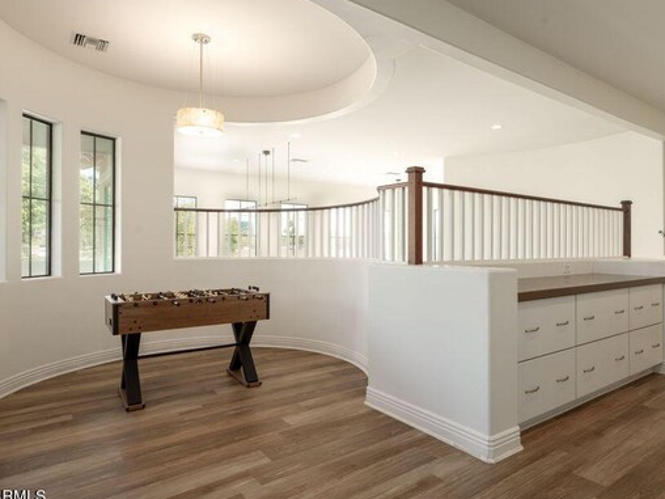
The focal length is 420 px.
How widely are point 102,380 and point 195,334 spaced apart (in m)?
1.25

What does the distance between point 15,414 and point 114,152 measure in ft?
8.85

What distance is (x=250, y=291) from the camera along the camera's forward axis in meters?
4.01

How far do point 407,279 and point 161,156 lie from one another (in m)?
3.44

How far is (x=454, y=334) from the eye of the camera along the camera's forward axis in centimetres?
252

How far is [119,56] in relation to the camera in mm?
4177

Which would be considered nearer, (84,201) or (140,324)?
(140,324)

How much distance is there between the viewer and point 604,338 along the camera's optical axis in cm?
309

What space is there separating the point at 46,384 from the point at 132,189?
6.66ft

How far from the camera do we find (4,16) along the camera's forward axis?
3522 millimetres

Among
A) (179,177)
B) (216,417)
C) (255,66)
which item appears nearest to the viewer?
(216,417)

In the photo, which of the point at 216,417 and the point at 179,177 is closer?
the point at 216,417

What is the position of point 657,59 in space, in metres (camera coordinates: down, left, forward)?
(-1.77, -3.04, 3.66)

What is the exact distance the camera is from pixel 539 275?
3.67 meters

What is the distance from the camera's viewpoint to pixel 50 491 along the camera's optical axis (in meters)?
2.19

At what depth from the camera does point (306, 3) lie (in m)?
3.14

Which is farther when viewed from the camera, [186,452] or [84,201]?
[84,201]

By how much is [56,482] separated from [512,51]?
4123 millimetres

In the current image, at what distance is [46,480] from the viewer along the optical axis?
230 cm

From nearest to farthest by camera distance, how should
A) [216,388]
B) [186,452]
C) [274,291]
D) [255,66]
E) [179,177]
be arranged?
[186,452]
[216,388]
[255,66]
[274,291]
[179,177]

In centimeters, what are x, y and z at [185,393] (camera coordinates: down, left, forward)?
(117, 119, 357)

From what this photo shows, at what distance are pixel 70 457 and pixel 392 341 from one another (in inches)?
80.3

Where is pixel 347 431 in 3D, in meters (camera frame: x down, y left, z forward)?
(1.18, -0.11, 2.75)
